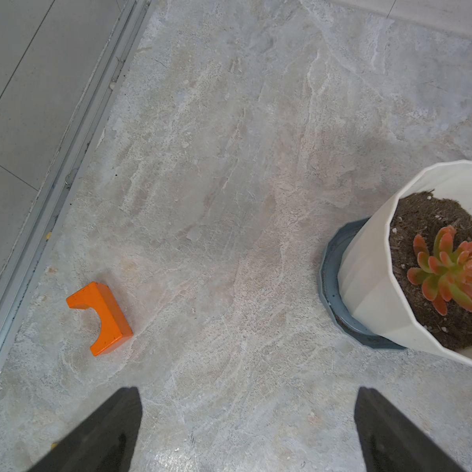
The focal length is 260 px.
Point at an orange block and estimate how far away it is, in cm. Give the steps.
Location: (95, 297)
Opposite edges: (83, 288), (115, 348)
Apparent size = sqrt((115 - 83)**2 + (348 - 288)**2) = 68 px
Actual size ~ 6.4 cm
Depth = focal length * actual size / apparent size = 260 * 6.4 / 68 = 24.5 cm
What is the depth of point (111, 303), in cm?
26.6
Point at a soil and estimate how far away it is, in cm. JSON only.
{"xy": [460, 330], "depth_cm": 21.2}
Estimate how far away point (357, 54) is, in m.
0.379
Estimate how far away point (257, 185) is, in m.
0.322
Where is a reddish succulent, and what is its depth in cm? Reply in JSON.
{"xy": [452, 274], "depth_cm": 20.5}
